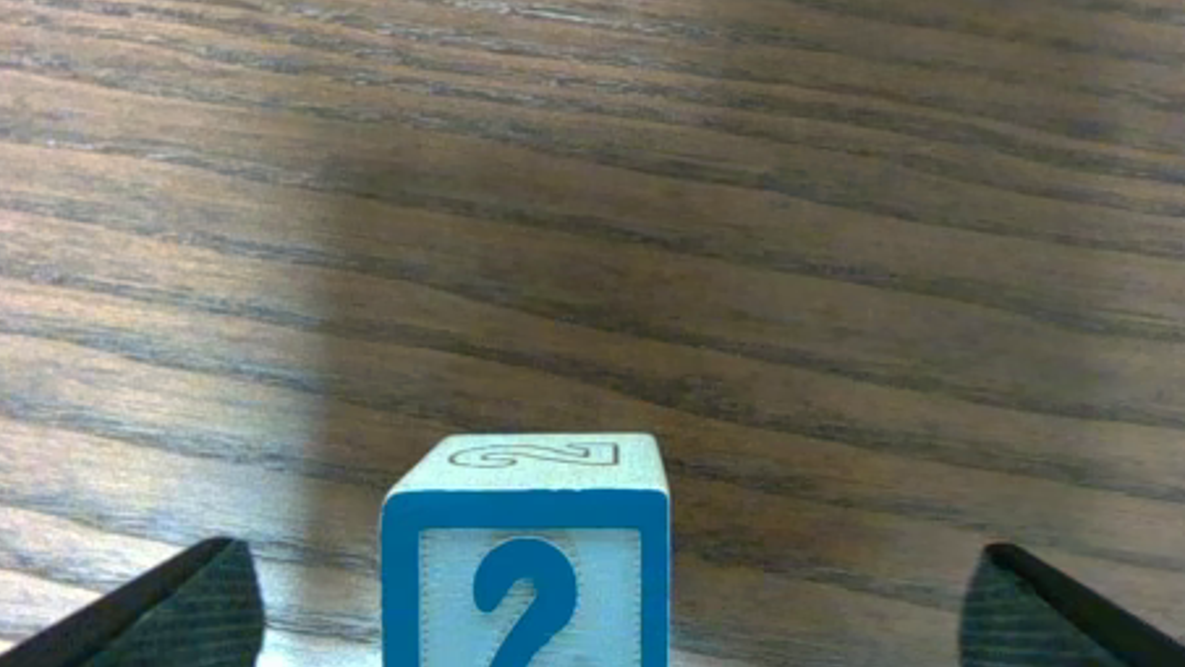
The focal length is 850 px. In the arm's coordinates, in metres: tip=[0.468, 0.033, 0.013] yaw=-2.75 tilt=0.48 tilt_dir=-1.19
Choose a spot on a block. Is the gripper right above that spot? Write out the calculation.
Block: pixel (524, 516)
Spot straight below the gripper: (595, 587)
Error right in the image ≈ -0.007 m
Error up in the image ≈ 0.011 m
Image right, in the arm's axes = (cos(yaw), sin(yaw)) = (cos(-2.75), sin(-2.75)) = (-0.924, -0.382)
Image up, in the arm's axes = (-sin(yaw), cos(yaw)) = (0.382, -0.924)
Move = error right * image right + error up * image up = -0.007 * (-0.924, -0.382) + 0.011 * (0.382, -0.924) = (0.011, -0.007) m
Goal = tip + move = (0.468, 0.033) + (0.011, -0.007) = (0.479, 0.026) m
Length of the move = sqrt(0.011^2 + (-0.007)^2) = 0.013 m
Lined up (within 0.02 m)? 0.013 < 0.02, so yes
